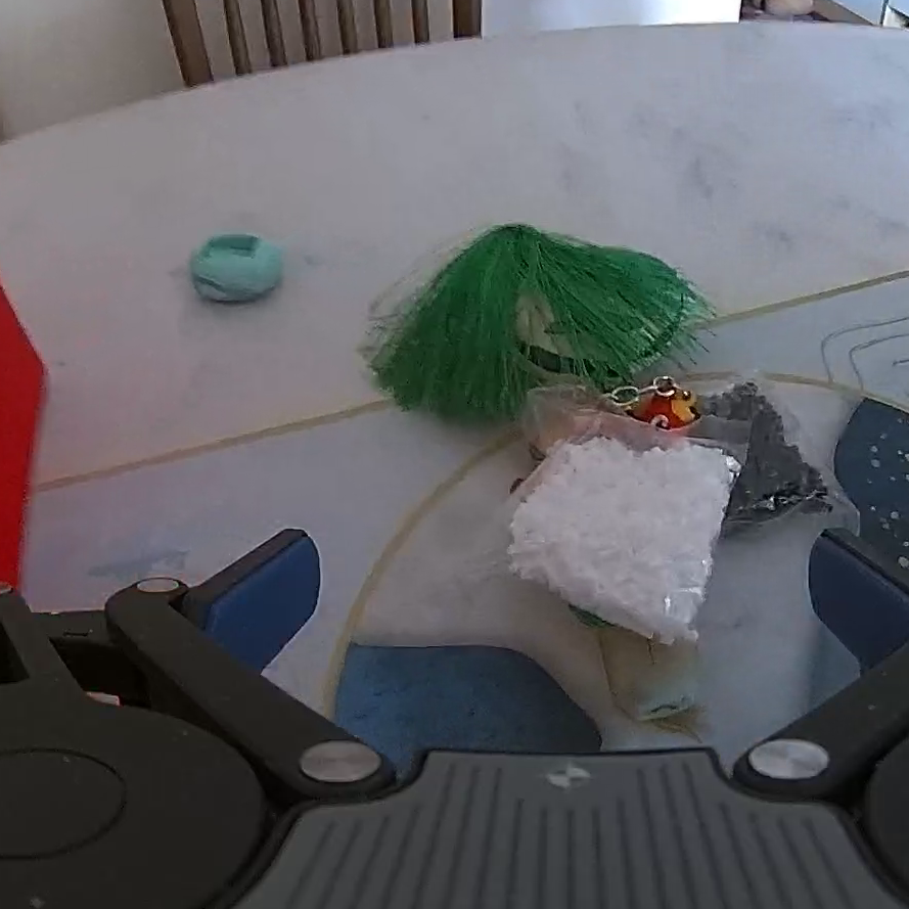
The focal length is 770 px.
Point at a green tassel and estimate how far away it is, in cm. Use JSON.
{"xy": [531, 306], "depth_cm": 23.8}
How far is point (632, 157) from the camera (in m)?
0.38
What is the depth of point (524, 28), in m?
1.20
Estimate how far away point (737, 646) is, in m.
0.20
